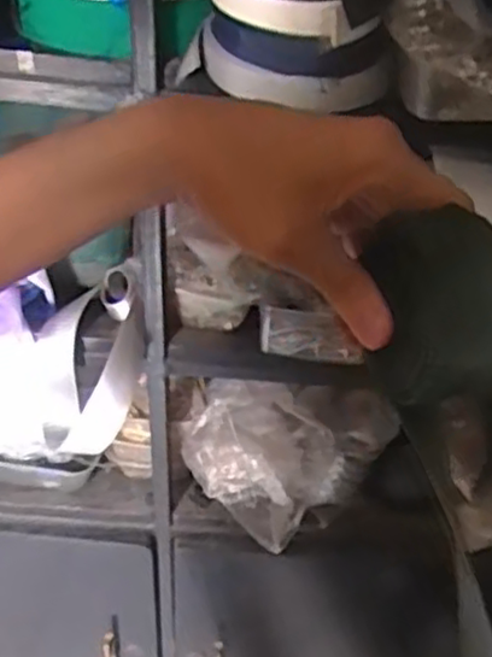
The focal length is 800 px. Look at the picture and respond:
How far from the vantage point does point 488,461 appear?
2.943 ft

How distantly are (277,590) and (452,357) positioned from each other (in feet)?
2.648

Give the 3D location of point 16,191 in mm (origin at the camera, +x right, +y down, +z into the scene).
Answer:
(-88, -54, 318)

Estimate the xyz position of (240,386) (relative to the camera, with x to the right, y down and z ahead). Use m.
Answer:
(-0.004, 0.059, 0.823)

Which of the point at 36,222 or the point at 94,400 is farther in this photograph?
the point at 94,400

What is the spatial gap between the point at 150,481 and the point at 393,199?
0.711 metres

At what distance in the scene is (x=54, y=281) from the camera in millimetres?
762

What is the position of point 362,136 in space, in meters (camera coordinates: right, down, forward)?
(0.042, -0.070, 0.284)

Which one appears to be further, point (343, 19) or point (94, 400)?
point (94, 400)

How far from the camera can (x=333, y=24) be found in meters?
0.495

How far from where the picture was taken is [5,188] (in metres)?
0.317

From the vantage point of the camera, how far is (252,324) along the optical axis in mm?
750

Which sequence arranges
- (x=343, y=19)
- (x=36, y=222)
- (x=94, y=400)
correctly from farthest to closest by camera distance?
(x=94, y=400), (x=343, y=19), (x=36, y=222)

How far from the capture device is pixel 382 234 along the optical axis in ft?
0.981

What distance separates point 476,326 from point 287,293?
1.466ft

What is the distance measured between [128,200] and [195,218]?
0.406 meters

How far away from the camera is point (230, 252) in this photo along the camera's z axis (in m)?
0.715

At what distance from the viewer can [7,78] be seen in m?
0.589

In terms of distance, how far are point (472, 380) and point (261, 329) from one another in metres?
0.464

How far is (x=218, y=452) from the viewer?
2.939ft

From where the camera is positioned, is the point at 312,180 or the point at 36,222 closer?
the point at 312,180

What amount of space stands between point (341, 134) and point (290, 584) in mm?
815

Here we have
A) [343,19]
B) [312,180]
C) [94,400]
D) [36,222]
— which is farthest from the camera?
[94,400]
